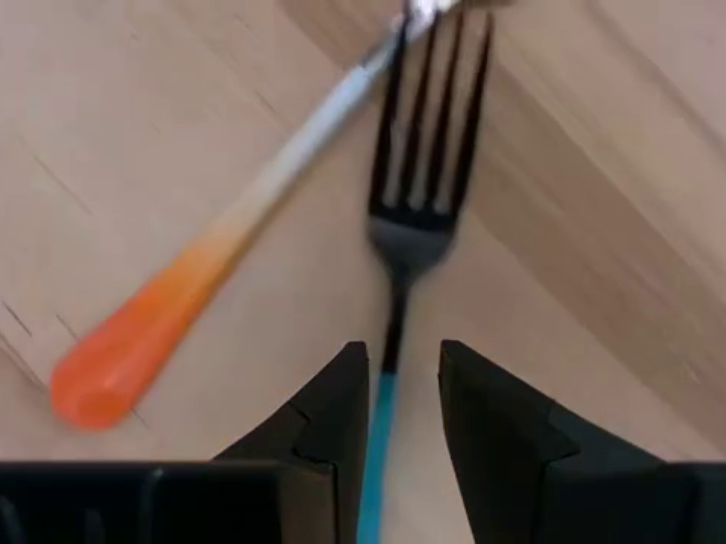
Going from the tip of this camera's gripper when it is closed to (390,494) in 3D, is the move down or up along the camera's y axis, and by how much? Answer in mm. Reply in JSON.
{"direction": "down", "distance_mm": 37}

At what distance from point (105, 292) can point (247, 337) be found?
38 millimetres

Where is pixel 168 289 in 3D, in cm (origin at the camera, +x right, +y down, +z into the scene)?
(-4.7, 0.4, 11.9)

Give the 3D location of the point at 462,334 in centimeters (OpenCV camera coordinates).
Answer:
(2.4, 1.5, 11.8)

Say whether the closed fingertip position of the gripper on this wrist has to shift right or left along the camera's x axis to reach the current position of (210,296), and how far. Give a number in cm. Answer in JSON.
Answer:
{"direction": "left", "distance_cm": 4.8}

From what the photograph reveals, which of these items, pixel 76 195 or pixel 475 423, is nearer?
pixel 475 423

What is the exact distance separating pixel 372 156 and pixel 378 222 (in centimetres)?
1.6

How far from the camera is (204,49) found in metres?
0.116

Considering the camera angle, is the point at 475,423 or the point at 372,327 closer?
the point at 475,423

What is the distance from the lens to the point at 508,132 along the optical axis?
11.3 cm

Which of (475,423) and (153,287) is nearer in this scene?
(475,423)

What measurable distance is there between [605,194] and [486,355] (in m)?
0.047

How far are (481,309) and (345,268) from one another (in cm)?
3.4

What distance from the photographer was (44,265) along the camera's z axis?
0.406ft

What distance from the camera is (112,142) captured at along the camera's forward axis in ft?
0.393

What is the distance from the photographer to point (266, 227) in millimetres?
119

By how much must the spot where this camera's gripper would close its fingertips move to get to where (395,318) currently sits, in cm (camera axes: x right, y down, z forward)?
(-0.3, -0.8, 0.7)

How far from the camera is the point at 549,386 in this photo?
11.7 cm

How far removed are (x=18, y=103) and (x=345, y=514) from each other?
124mm

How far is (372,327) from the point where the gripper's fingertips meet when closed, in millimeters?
14

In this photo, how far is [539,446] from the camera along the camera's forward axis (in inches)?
2.43

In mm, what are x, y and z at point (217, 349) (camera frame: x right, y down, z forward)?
(-36, 19, 122)

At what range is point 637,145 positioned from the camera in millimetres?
112

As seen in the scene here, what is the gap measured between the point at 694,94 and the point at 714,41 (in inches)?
0.47

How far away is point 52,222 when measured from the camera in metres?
0.123
